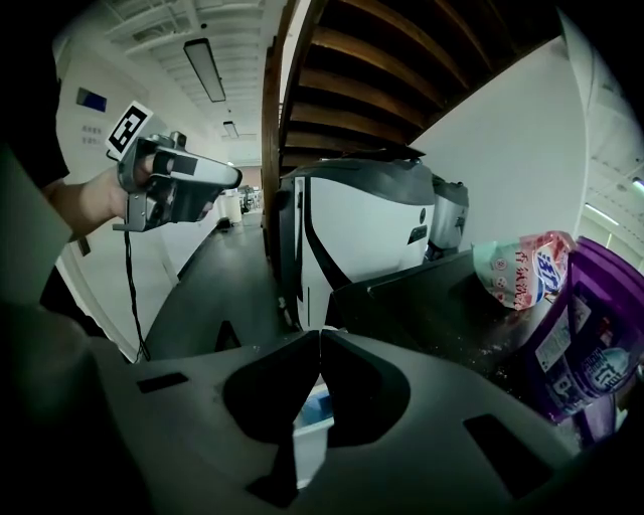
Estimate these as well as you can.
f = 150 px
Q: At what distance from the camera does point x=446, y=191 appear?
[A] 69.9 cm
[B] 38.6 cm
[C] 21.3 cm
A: A
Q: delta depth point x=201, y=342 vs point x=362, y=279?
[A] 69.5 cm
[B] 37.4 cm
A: B
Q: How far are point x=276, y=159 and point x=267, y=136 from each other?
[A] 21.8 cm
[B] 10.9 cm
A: A
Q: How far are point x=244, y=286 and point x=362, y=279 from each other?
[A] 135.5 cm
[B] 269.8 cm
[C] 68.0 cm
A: A
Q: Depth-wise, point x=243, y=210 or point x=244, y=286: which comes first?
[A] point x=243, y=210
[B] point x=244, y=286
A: B
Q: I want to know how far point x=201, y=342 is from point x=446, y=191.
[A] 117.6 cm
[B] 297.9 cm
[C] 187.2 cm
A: C
